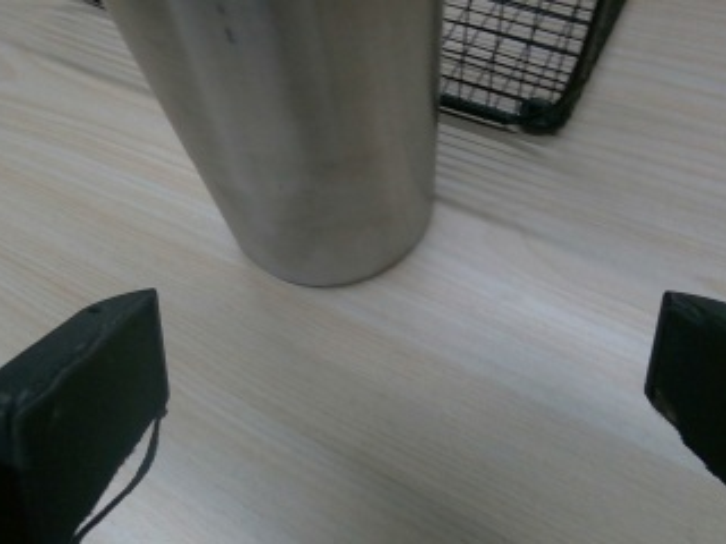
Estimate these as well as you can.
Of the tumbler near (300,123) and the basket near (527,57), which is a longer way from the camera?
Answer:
basket
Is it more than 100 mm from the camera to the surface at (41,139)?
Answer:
Yep
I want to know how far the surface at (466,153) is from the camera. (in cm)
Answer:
22
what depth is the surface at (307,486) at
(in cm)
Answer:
16
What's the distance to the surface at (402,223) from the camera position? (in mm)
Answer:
179
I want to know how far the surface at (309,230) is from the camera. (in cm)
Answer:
16
